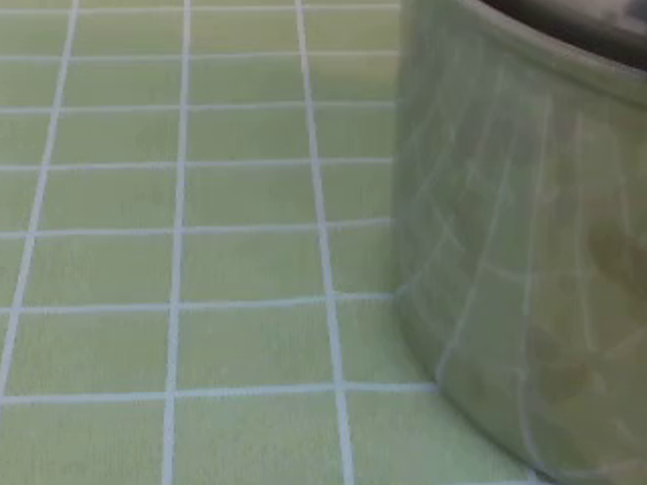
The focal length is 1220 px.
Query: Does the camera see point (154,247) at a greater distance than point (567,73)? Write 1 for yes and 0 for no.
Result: 1
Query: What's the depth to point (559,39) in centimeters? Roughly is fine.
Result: 26
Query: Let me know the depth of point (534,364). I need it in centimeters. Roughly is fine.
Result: 31
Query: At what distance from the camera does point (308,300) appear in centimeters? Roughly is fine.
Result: 39
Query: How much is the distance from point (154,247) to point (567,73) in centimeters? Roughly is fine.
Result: 20
